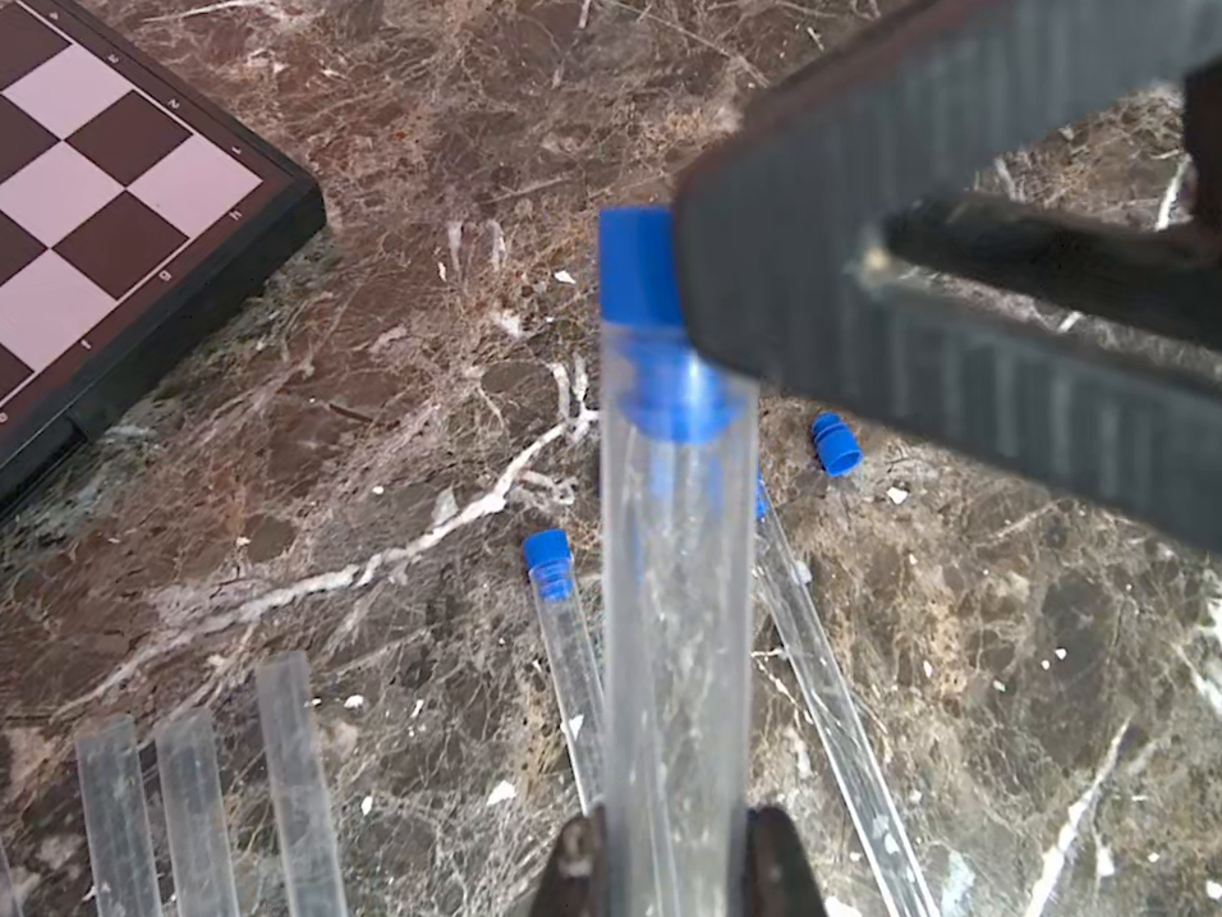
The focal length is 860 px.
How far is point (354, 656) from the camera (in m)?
0.28
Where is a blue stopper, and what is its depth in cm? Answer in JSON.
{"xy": [826, 453], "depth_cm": 33.5}
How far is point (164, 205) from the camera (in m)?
0.31
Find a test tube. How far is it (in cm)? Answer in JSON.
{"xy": [672, 409], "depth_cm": 7.8}
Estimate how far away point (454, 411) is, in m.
0.33
